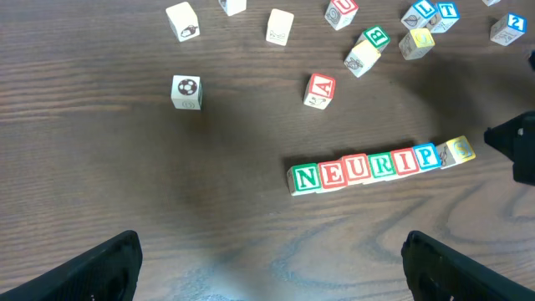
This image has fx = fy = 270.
> Which way should the end effector shift to line up with the cube at pixel (318, 89), left or right?
(1) right
(2) left
(1)
> Approach-axis distance from fingertips to the cube at pixel (318, 89), please.
(1) 101 mm
(2) 161 mm
(3) 258 mm
(3)
